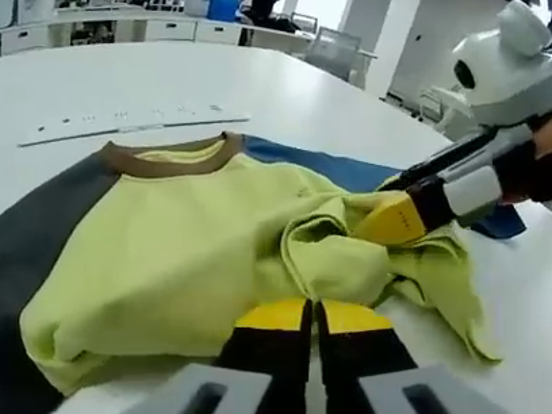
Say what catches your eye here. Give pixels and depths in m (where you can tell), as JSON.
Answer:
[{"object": "table", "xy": [27, 91]}, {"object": "garment", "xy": [184, 255], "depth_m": 0.150}]

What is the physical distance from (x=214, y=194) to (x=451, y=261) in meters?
0.173

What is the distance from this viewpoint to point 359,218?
18.3 centimetres

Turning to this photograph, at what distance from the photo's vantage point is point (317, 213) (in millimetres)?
174

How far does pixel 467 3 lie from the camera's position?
3073mm

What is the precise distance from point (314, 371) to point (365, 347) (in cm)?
6.0

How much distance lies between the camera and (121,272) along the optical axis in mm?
135

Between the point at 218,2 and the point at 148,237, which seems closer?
the point at 148,237

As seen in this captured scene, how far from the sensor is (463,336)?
5.59 inches

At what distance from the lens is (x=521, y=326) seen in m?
0.156

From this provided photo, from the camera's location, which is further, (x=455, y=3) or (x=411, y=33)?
(x=411, y=33)

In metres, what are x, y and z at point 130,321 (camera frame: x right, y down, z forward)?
(-0.067, 0.053, 0.111)

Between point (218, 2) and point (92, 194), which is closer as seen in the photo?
point (92, 194)

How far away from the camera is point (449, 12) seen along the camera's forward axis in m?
3.400

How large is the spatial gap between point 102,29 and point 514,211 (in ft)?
16.293

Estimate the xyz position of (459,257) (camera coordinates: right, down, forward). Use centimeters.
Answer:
(11.2, 3.4, 14.9)

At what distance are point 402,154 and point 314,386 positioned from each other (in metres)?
0.356

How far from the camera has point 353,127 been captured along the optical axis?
0.429 m
